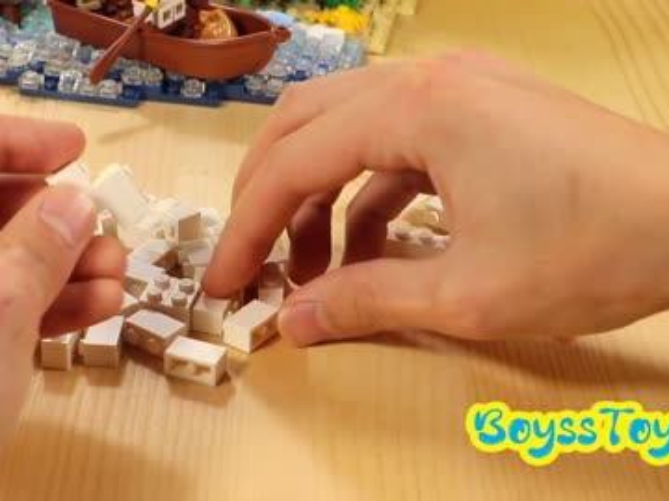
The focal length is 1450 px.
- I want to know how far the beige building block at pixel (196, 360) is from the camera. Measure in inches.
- 13.6 inches from the camera.
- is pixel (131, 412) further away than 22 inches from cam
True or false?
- False.
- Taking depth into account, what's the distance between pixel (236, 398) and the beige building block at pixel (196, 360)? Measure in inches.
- ~0.5 inches
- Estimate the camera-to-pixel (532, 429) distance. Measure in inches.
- The camera is 13.6 inches from pixel (532, 429).
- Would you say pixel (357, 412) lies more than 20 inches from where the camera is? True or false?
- False.
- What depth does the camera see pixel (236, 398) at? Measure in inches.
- Roughly 13.7 inches from the viewpoint.
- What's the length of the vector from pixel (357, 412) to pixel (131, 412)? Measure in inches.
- Roughly 2.1 inches in a straight line.
